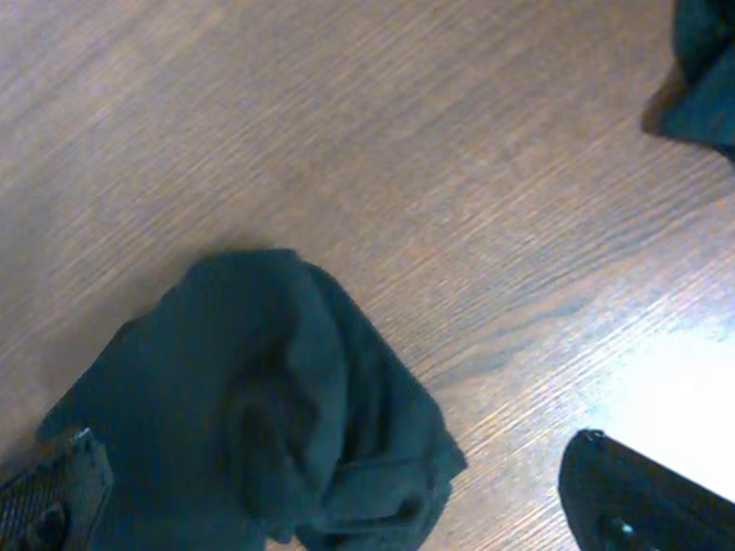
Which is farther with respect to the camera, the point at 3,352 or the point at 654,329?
the point at 3,352

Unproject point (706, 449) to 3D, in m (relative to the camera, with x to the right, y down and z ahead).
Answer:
(0.168, 0.086, 0.259)

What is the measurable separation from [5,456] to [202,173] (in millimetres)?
214

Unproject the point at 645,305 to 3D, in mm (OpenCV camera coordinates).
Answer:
(145, 16, 270)

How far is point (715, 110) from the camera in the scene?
0.264 metres

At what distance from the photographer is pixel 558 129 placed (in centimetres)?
28.7

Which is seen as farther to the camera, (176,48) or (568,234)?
(176,48)

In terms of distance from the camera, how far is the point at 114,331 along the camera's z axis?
29.4 cm

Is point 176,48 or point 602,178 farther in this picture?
point 176,48

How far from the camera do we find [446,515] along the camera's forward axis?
0.264m

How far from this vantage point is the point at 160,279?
0.296 meters

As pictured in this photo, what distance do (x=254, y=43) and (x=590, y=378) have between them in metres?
0.280

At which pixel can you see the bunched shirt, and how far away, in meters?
(259, 398), 0.225 meters

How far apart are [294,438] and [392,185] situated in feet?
0.497

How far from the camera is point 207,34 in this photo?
1.040 ft

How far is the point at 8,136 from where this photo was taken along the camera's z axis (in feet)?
1.052

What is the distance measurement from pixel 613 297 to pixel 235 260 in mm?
201

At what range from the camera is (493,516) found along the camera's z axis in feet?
0.860
